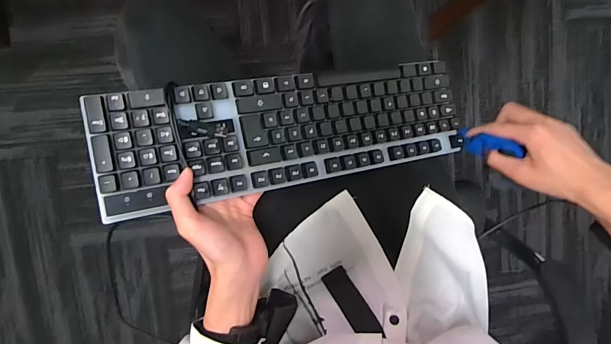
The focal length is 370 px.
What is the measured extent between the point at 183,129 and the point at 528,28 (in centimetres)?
115.6

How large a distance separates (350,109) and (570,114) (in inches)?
42.60

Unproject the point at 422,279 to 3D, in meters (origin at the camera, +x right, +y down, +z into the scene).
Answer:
(0.149, 0.137, 0.475)

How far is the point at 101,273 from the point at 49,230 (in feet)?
0.57

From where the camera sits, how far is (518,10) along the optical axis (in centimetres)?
109.3

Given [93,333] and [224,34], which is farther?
[93,333]

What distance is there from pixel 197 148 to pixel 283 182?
0.10 metres

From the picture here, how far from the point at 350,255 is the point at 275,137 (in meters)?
0.20

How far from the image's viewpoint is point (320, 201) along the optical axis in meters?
0.53

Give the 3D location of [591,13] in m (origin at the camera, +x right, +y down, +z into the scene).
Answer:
(0.909, -0.502, 1.185)

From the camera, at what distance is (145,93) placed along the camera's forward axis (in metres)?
0.37

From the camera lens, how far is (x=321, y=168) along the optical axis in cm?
42.4

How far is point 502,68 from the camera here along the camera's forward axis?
1117 mm

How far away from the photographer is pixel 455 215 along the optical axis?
19.88 inches

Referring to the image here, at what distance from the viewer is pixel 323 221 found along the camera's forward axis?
52.0 cm

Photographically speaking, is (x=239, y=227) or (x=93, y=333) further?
(x=93, y=333)

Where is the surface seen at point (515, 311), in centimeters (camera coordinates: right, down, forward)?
(68.8, 45.6, 122.2)

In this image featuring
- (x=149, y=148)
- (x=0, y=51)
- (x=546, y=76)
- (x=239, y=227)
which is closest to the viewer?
(x=149, y=148)

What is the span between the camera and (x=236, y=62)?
3.204 feet

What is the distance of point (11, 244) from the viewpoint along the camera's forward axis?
39.57 inches

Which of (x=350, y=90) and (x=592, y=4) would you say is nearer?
(x=350, y=90)

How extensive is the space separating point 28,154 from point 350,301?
95.6 cm

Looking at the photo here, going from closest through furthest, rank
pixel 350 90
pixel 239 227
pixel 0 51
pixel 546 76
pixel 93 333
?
1. pixel 239 227
2. pixel 350 90
3. pixel 0 51
4. pixel 93 333
5. pixel 546 76
